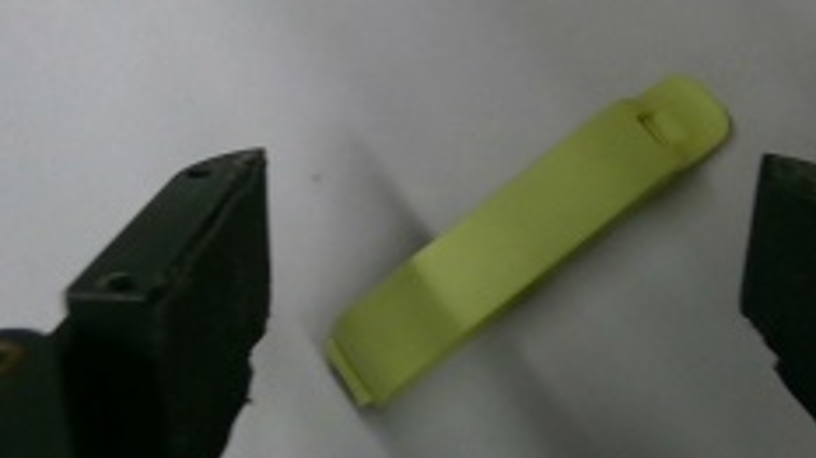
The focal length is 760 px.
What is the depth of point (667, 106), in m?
0.116
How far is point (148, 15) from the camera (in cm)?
13.8
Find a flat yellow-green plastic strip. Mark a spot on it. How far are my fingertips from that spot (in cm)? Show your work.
Where the fingertips would meet: at (493, 187), depth ≈ 11.2 cm
Flat yellow-green plastic strip: at (534, 239), depth ≈ 10.6 cm
Forward = object depth − fingertip depth = 10.6 − 11.2 = -0.6 cm
Right of the fingertips ≈ 0.5 cm
Down from the fingertips ≈ 0.7 cm
Straight-line distance = √(forward² + right² + down²) = √((-0.6)² + 0.5² + 0.7²) = 1.0 cm
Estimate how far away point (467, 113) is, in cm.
12.4
